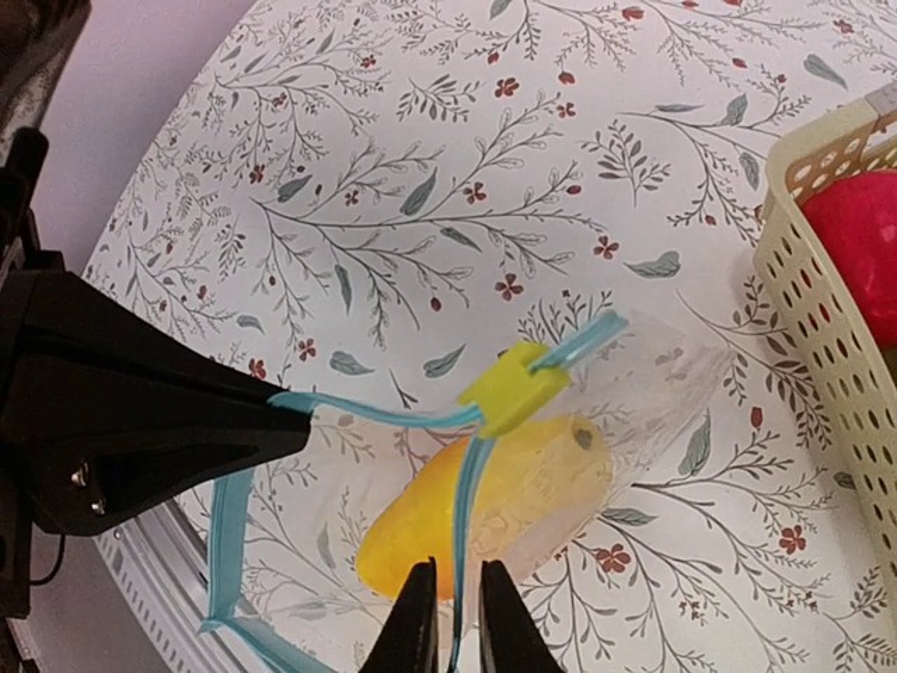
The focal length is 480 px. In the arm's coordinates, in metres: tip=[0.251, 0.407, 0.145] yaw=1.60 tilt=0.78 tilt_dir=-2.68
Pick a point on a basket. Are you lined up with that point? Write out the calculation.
Basket: pixel (827, 150)
Where the gripper would land if it went straight down: (565, 506)
Error right in the picture ≈ 0.127 m
Error up in the picture ≈ 0.121 m
Picture right, in the arm's axes = (cos(yaw), sin(yaw)) = (cos(1.60), sin(1.60)) = (-0.029, 1.000)
Picture up, in the arm's axes = (-sin(yaw), cos(yaw)) = (-1.000, -0.029)
Move = error right × picture right + error up × picture up = 0.127 × (-0.029, 1.000) + 0.121 × (-1.000, -0.029) = (-0.125, 0.123) m
New position = tip + move = (0.251, 0.407) + (-0.125, 0.123) = (0.126, 0.530) m
Distance to move = √((-0.125)² + 0.123²) = 0.175 m
Lined up (within 0.02 m)? 0.175 ≥ 0.02, so no
